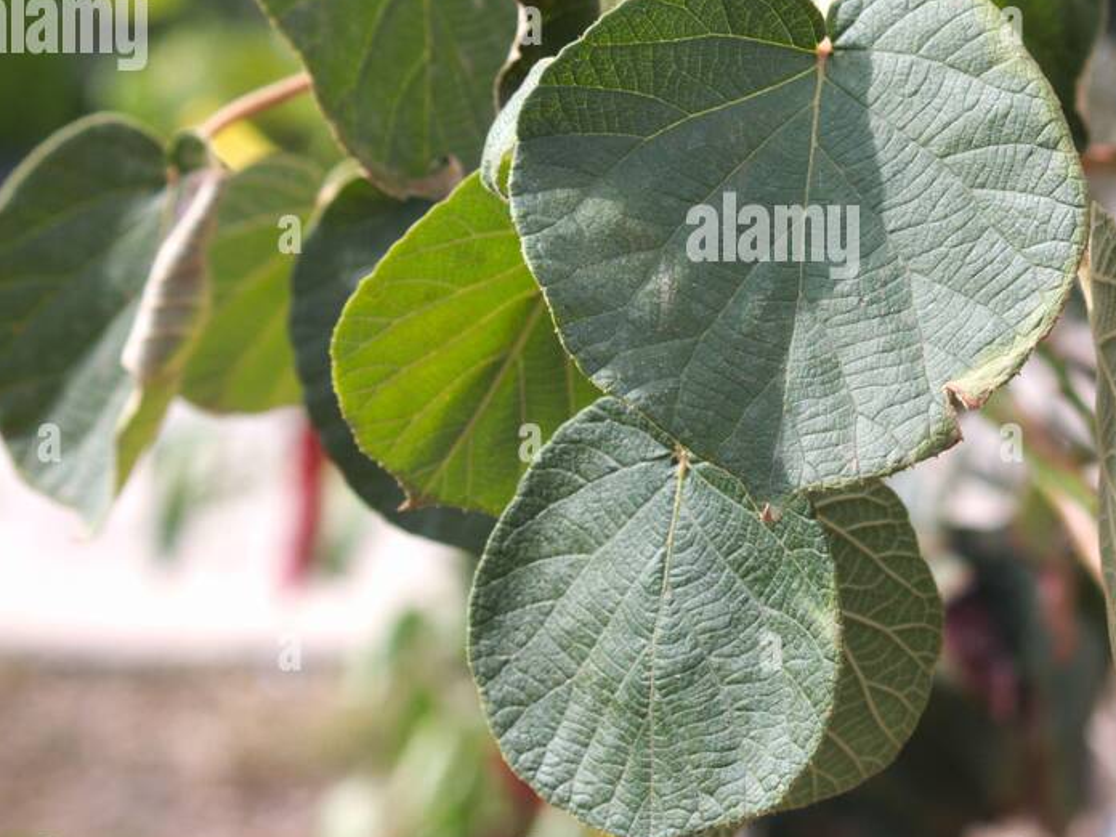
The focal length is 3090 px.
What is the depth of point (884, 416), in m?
0.63
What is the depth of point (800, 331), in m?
0.64
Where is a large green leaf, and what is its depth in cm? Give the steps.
Pixel: (850, 191)
Opposite edges: (513, 186), (1079, 246)
Size in pixels = √((1079 - 513)² + (246 - 186)²) = 569 px
Actual size ≈ 11.9 cm
Distance from the camera = focal length · actual size / size in pixels = 3090 · 11.9 / 569 = 64.6 cm
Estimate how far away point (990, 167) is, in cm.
64.5
